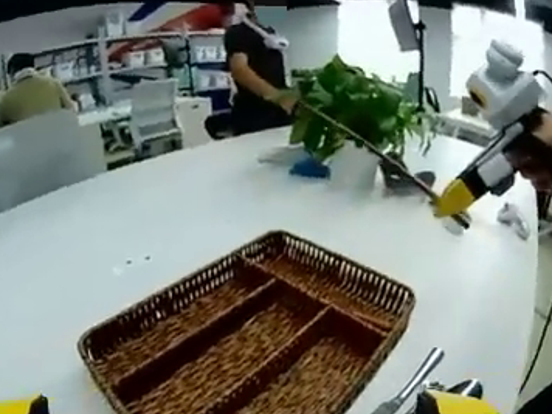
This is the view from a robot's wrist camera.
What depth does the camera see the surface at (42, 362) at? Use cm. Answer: About 30cm.
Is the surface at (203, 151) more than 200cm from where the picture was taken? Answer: No.
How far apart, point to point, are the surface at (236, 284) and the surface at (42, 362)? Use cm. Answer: About 30cm.
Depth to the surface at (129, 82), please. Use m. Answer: About 4.49m.
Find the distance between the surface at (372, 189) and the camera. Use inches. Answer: About 34in.
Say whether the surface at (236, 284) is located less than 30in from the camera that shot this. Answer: Yes.
